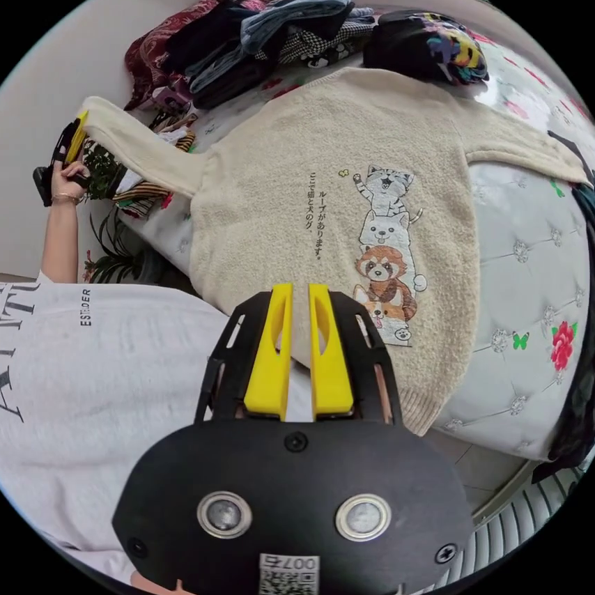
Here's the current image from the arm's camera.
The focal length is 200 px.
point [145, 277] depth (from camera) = 125.5 centimeters
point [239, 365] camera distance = 7.2 centimeters
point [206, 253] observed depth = 42.1 centimeters
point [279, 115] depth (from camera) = 41.9 centimeters
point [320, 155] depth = 34.8 centimeters
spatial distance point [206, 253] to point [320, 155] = 33.8 centimeters
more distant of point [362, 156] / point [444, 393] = point [362, 156]
